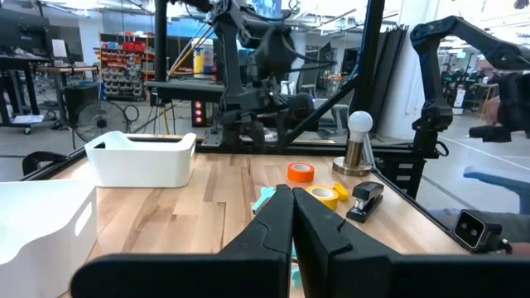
Euclidean distance to the yellow tape roll @ (x=323, y=193) from fingertips = 33.0 cm
